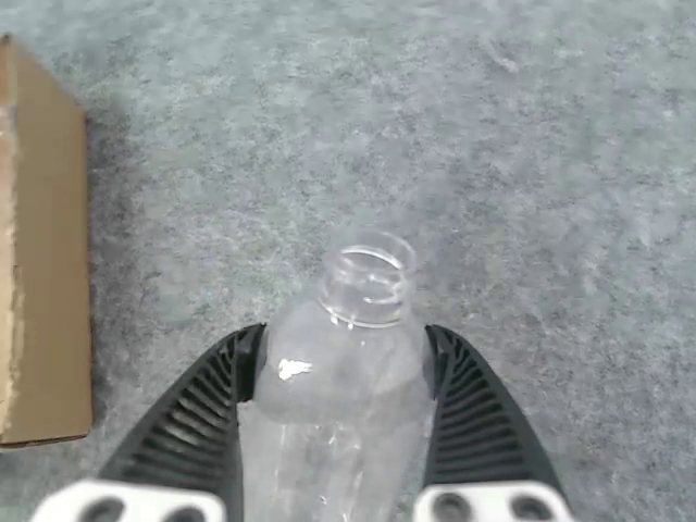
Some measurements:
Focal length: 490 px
| the spot at 14,138 minus the spot at 207,417 depth (millimeters) | 89 |
| farther item, the spot at 202,464 vs the spot at 570,455 | spot at 570,455 |
| the spot at 225,320 distance from viewpoint (millimeters) | 214 |
| depth to the spot at 448,298 (millimeters) | 212 |
| depth reading for the spot at 489,90 (millimeters) | 242 |
| estimated 3D distance, the spot at 225,320 to the spot at 570,455 (millimeters) | 150 |
